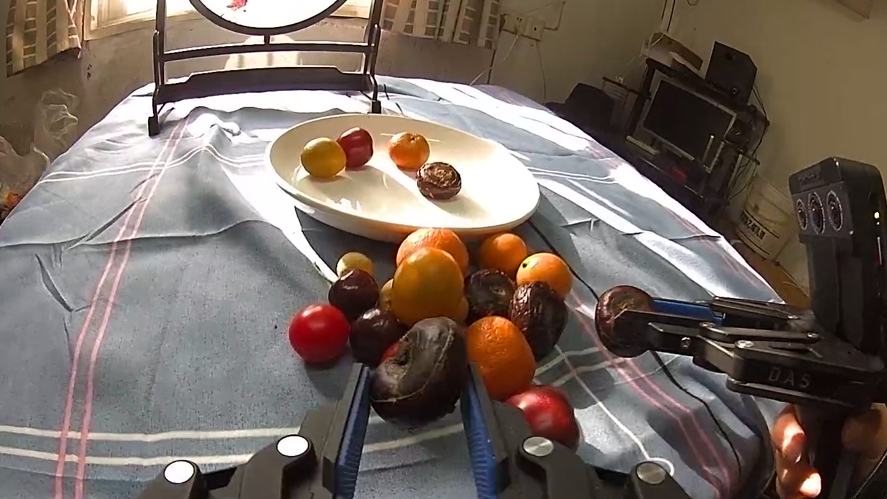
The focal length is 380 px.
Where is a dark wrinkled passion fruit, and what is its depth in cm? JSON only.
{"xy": [418, 371], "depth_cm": 10.4}
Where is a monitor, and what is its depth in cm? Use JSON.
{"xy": [682, 119], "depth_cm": 122.3}
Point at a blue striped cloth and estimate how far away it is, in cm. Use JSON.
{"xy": [142, 279], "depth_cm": 20.9}
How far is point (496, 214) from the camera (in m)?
0.34
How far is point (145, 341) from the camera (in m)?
0.17
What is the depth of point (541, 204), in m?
0.38
